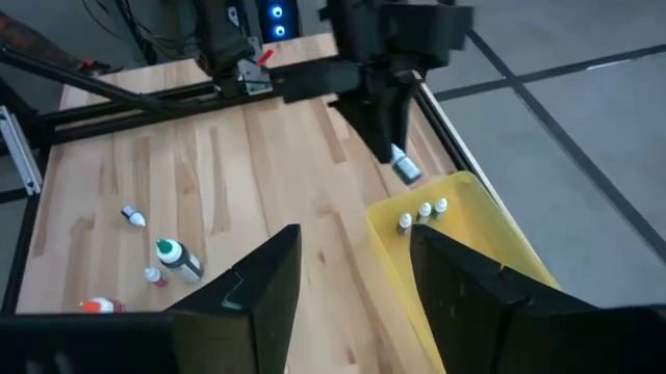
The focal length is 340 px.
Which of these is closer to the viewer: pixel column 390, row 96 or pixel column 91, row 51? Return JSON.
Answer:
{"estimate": "pixel column 390, row 96"}
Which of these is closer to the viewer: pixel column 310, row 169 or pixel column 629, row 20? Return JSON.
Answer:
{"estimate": "pixel column 310, row 169"}
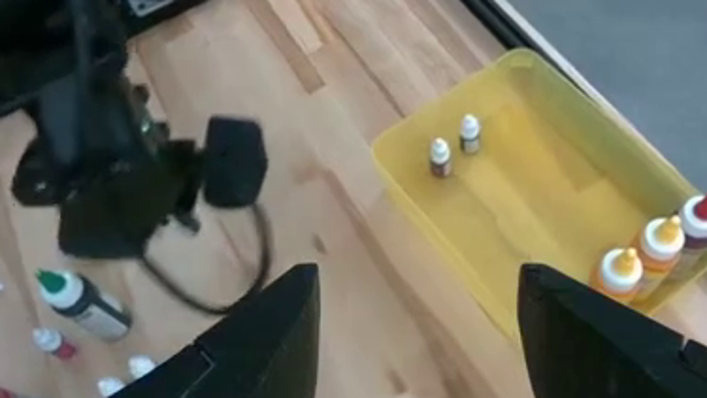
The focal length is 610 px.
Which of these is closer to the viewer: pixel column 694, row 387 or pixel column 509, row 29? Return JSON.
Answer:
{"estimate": "pixel column 694, row 387"}
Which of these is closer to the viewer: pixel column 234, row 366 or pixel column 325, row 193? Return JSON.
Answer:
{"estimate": "pixel column 234, row 366"}
